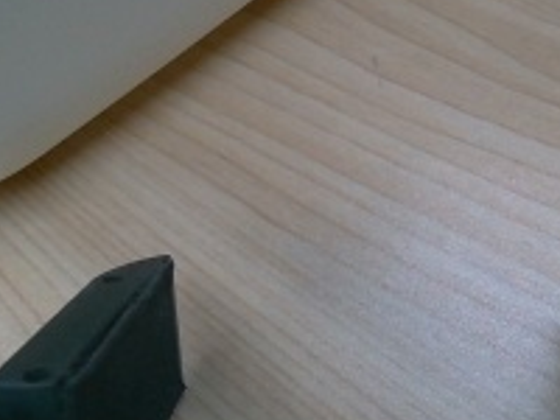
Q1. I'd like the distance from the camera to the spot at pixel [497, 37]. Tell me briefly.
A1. Looking through the camera, the spot at pixel [497, 37] is about 14.4 cm away.

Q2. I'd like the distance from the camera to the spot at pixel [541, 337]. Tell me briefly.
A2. Looking through the camera, the spot at pixel [541, 337] is about 10.3 cm away.

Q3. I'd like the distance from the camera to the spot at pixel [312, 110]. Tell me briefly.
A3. Looking through the camera, the spot at pixel [312, 110] is about 13.5 cm away.

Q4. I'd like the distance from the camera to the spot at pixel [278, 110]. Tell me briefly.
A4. Looking through the camera, the spot at pixel [278, 110] is about 13.6 cm away.

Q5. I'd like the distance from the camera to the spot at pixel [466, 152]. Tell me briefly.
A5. Looking through the camera, the spot at pixel [466, 152] is about 12.6 cm away.

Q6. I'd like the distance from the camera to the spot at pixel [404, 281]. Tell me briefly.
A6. Looking through the camera, the spot at pixel [404, 281] is about 11.1 cm away.

